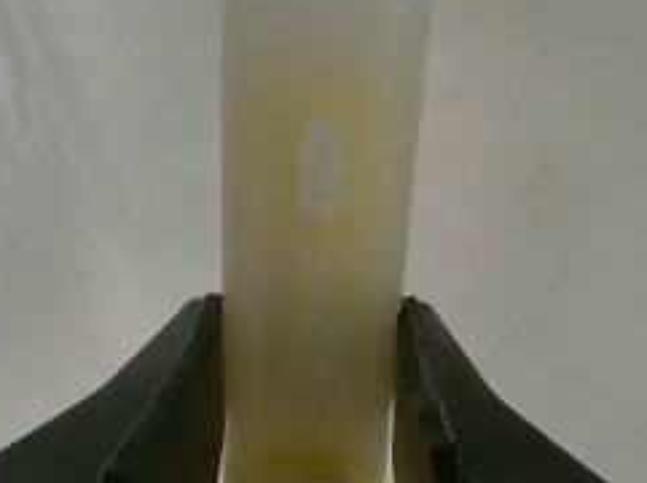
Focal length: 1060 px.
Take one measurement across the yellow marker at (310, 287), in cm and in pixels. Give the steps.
Physical size ≈ 2.3 cm
Endpoints: (226, 287), (398, 287)
Size in pixels = 398 - 226 = 172 px
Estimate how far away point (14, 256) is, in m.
0.242
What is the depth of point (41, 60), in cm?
22.8
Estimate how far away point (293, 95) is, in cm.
12.9
